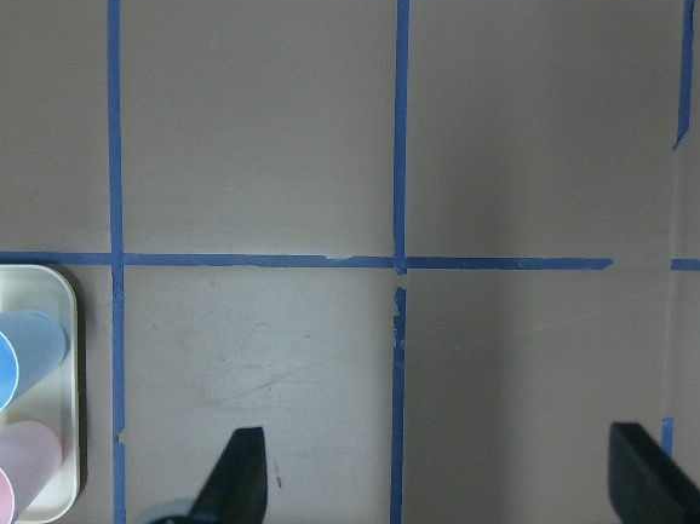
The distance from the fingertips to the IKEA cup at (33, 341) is 38cm.
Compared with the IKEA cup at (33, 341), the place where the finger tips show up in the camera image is lower.
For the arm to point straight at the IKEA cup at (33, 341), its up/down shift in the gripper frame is 5cm down.
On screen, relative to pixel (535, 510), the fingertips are higher.
